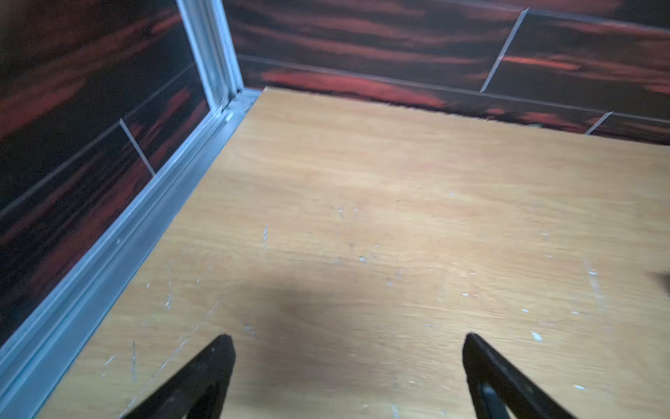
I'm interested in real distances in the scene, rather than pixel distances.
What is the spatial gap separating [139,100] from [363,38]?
12.32 inches

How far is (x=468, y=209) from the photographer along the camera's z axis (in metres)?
0.29

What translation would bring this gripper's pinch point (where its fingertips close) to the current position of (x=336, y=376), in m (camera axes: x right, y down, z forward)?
(-0.004, 0.065, 0.080)

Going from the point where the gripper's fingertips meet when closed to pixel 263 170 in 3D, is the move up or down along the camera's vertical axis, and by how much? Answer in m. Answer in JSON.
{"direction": "up", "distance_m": 0.099}

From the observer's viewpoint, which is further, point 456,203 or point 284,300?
point 456,203

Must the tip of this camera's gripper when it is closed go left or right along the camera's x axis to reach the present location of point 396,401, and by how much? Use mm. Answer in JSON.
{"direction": "right", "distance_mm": 39}

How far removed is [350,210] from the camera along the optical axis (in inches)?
10.70

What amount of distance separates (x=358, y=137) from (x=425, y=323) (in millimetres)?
258

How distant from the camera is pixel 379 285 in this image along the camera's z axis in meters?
0.22

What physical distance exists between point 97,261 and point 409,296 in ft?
1.06

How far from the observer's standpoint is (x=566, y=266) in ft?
0.82

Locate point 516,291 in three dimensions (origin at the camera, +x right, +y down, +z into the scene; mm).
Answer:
(169, 73, 229)

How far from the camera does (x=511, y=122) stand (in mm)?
421

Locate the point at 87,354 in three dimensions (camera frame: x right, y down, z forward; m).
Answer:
(-0.187, 0.098, 0.171)

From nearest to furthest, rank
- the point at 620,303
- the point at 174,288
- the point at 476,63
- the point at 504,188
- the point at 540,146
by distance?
1. the point at 174,288
2. the point at 620,303
3. the point at 504,188
4. the point at 476,63
5. the point at 540,146

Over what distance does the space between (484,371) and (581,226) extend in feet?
1.07

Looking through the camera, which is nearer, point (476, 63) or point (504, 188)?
point (504, 188)

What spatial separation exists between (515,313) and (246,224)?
0.27 m

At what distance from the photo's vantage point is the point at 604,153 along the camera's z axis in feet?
1.30

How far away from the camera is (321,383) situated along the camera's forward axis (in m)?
0.17

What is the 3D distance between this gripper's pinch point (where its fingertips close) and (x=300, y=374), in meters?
0.10

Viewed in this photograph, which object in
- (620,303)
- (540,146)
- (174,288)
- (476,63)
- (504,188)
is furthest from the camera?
(540,146)

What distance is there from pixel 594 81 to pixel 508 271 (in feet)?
1.12

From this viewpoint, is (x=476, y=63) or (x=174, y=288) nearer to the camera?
(x=174, y=288)

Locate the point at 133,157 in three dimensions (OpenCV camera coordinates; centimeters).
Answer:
(-26.3, -6.3, 29.5)

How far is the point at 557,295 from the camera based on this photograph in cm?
23.0

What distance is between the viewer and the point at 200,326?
0.616 ft
